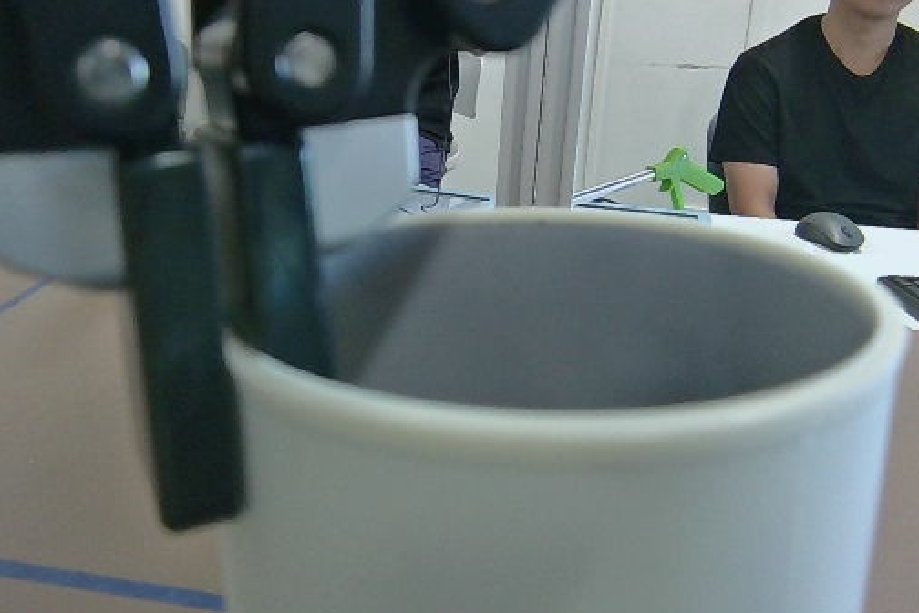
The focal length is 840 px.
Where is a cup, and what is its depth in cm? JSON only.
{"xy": [591, 447], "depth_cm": 7.5}
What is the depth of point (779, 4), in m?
2.401
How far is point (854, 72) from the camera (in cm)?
154.1
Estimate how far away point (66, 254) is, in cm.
8.9
